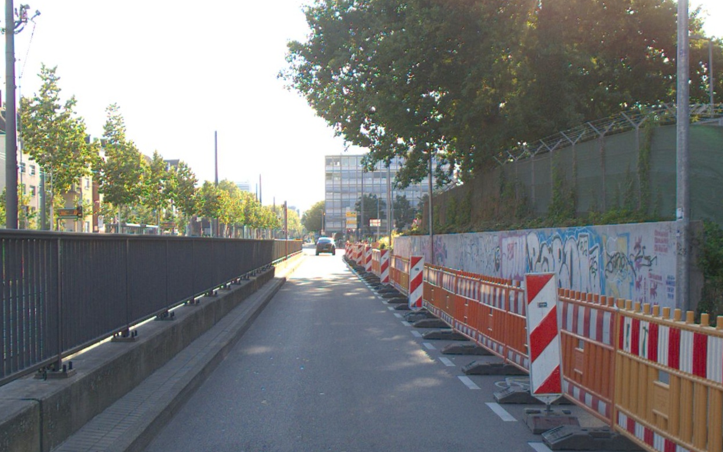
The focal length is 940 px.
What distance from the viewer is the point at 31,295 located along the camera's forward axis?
241 inches

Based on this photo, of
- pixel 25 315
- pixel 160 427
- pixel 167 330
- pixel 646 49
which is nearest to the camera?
pixel 25 315

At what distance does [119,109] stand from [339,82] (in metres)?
10.9

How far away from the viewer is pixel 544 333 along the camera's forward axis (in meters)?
8.34

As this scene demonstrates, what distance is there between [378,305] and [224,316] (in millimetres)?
7475

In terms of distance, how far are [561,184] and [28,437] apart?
2188 centimetres

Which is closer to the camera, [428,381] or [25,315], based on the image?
[25,315]

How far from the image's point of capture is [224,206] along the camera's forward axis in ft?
262

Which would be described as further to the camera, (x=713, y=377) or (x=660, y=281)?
(x=660, y=281)

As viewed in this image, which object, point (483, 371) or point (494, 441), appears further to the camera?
point (483, 371)

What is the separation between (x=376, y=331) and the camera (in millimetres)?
17126

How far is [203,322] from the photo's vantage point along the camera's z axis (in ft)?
44.9

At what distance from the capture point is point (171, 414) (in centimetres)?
799

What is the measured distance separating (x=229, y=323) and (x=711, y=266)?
25.7 feet

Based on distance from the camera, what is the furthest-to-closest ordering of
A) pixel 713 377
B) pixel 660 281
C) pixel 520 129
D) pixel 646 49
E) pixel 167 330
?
pixel 646 49
pixel 520 129
pixel 660 281
pixel 167 330
pixel 713 377

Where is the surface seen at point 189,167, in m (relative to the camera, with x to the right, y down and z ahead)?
(-11.00, -3.57, 60.11)

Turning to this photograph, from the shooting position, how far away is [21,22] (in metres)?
26.5

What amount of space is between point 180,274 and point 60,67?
65.1 feet

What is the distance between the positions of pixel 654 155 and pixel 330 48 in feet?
95.7

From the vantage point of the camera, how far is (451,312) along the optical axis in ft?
55.0

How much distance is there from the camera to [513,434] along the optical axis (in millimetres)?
7878

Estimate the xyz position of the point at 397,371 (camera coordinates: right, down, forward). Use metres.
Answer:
(0.46, 1.73, 11.76)

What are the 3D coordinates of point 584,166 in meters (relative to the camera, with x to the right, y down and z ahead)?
(5.55, -1.41, 23.58)
